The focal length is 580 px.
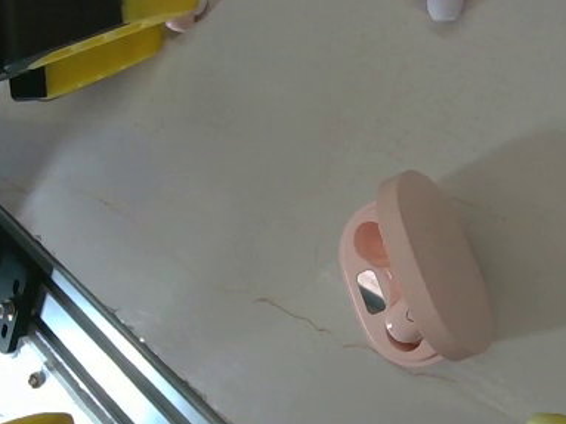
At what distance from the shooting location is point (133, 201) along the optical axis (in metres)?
0.317

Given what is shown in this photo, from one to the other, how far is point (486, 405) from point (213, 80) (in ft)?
0.609

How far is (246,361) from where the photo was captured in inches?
10.55

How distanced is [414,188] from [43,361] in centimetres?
29.9

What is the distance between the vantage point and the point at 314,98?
244mm

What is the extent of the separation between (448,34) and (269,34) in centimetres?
8.4

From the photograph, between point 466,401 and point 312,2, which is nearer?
point 466,401

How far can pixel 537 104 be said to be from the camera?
0.190m

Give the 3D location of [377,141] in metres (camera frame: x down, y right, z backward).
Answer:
(-0.027, 0.037, -0.226)

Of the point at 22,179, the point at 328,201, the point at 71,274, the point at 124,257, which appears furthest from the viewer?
the point at 22,179

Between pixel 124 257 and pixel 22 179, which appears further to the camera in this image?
pixel 22 179

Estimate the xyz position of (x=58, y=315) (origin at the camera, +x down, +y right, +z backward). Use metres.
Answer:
(0.066, -0.142, -0.366)

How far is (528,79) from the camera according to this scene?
0.192 metres

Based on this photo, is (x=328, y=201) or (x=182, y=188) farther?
(x=182, y=188)

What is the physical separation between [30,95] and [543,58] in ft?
0.740

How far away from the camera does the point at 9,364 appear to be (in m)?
0.404

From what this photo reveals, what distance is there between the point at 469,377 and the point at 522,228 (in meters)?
0.056

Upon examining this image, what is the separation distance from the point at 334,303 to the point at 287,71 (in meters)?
0.101

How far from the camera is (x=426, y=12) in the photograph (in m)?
0.214

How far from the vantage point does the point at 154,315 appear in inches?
12.09

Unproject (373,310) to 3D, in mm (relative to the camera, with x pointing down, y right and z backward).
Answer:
(36, 32, -207)

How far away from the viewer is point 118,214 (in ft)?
1.067

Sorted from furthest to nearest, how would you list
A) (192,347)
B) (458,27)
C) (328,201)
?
(192,347), (328,201), (458,27)
